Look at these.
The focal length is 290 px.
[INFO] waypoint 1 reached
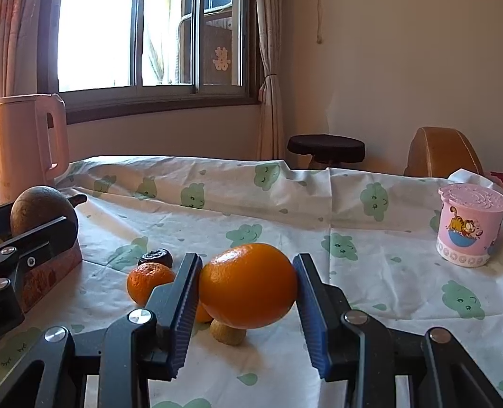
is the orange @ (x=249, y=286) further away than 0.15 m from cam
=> No
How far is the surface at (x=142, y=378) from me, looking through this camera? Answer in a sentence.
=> The estimated depth of the surface at (x=142, y=378) from the camera is 0.058 m.
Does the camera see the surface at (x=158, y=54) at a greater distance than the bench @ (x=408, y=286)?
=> Yes
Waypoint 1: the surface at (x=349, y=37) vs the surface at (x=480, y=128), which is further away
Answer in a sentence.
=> Ranking the surface at (x=349, y=37) and the surface at (x=480, y=128) by depth, the farther comes out as the surface at (x=349, y=37).
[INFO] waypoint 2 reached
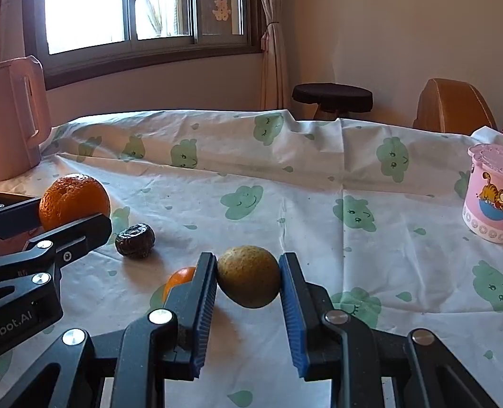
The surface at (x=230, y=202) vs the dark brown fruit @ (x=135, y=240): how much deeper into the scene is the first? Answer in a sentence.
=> Compared with the dark brown fruit @ (x=135, y=240), the surface at (x=230, y=202) is farther from the lens by 0.093 m.
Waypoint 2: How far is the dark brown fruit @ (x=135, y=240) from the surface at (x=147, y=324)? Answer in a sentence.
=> The distance separating the dark brown fruit @ (x=135, y=240) and the surface at (x=147, y=324) is roughly 0.177 m.
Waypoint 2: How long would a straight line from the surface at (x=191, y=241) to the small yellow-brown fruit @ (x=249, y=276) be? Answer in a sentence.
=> distance from the surface at (x=191, y=241) to the small yellow-brown fruit @ (x=249, y=276) is roughly 0.168 m
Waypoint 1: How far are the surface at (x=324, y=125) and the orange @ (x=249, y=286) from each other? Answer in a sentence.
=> The surface at (x=324, y=125) and the orange @ (x=249, y=286) are 2.604 m apart.
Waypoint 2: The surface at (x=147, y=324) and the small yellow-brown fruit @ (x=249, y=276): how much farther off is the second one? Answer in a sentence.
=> The offset in depth of the small yellow-brown fruit @ (x=249, y=276) relative to the surface at (x=147, y=324) is 0.035 m.
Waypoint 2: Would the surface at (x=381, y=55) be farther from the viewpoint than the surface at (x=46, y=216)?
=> Yes
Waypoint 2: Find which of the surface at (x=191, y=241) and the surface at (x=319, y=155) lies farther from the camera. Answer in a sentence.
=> Measured from the camera, the farther of the surface at (x=191, y=241) and the surface at (x=319, y=155) is the surface at (x=319, y=155).
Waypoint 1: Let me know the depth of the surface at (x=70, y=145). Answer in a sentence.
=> The surface at (x=70, y=145) has a depth from the camera of 1.161 m.
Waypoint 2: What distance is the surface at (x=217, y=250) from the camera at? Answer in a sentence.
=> The camera sees the surface at (x=217, y=250) at a depth of 0.255 m.
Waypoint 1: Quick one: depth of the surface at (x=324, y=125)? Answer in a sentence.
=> The camera's distance to the surface at (x=324, y=125) comes out to 2.510 m.
